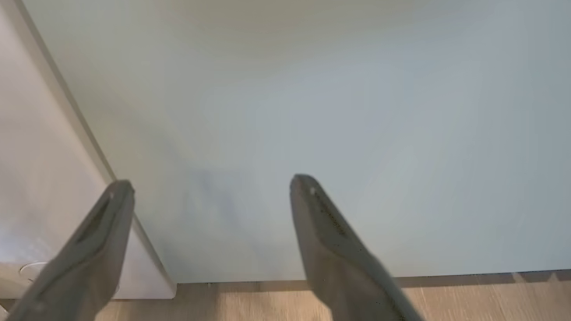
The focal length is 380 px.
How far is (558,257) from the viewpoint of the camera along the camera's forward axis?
16.56 inches

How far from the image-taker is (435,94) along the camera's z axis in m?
0.231

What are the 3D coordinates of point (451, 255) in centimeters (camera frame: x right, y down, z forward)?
(15.7, 9.2, 39.9)

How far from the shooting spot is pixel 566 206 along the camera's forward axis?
1.128 feet

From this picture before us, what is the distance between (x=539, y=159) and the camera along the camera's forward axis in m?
0.290

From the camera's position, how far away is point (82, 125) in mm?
223

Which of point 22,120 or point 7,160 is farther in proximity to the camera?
point 7,160

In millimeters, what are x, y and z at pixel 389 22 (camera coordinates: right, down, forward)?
(50, -66, 191)

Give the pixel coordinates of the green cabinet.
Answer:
[338,15]

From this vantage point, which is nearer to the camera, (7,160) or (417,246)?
(7,160)

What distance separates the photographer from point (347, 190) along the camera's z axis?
29.9 centimetres

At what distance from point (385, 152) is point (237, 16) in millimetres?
141

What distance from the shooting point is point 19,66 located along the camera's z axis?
18.2cm

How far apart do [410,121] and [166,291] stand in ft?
1.124

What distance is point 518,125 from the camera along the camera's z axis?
26.0 centimetres

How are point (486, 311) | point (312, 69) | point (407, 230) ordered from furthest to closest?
point (486, 311)
point (407, 230)
point (312, 69)

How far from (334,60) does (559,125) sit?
0.522 ft

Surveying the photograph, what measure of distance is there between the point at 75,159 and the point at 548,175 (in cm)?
34.1
